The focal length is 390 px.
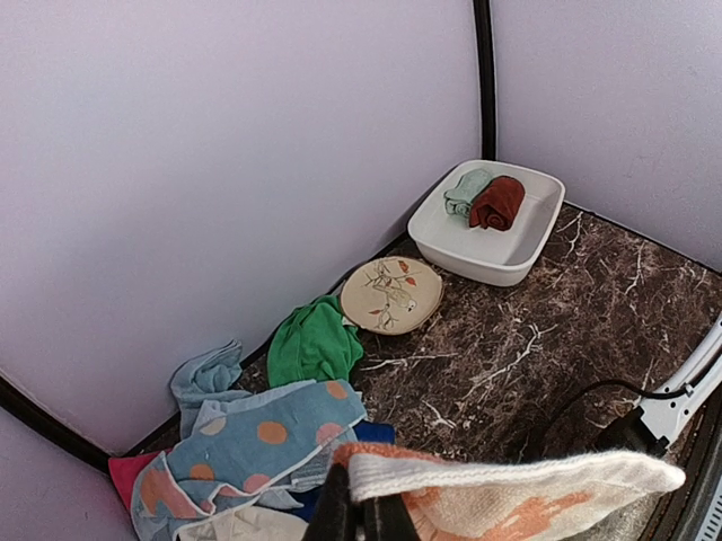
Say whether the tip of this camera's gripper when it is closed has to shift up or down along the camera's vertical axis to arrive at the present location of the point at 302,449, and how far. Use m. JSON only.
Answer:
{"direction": "down", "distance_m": 0.199}

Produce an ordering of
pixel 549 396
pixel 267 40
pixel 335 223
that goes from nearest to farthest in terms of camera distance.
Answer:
pixel 267 40 < pixel 549 396 < pixel 335 223

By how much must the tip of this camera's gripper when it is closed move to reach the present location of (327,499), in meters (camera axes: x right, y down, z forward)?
(-0.007, -0.007, -0.022)

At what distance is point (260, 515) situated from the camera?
1.470 ft

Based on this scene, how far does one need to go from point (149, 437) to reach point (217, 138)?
1.875 feet

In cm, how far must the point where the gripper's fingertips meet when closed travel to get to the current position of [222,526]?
48.4

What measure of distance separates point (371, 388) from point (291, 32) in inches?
23.27

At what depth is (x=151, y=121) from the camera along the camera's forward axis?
1.458ft

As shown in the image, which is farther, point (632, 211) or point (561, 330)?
point (632, 211)

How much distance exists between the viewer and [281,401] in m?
0.57

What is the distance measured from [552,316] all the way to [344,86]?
56.1cm

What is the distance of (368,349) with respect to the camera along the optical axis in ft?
2.25

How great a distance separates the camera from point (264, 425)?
1.732 ft

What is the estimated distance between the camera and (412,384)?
615 mm

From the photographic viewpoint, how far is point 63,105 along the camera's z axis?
1.152ft

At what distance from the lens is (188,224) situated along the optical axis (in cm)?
55.2

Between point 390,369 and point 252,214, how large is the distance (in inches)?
13.78

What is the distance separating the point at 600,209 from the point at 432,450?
759 millimetres

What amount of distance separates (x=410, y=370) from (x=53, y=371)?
23.27 inches

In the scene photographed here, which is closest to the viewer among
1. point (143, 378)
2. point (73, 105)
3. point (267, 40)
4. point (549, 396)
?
point (73, 105)

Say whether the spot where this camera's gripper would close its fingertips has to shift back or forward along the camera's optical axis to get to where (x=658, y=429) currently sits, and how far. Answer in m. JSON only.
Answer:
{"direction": "forward", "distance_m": 0.199}

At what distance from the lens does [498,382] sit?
58.2cm

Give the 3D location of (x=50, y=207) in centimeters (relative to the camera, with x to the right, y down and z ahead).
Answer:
(-39.0, -8.3, 39.1)

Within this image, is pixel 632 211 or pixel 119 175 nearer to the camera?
pixel 119 175

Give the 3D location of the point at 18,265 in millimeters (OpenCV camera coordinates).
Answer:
(-444, -9, 383)

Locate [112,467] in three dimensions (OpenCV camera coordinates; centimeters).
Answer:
(-44.2, 36.1, 55.8)

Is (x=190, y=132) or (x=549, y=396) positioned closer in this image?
(x=190, y=132)
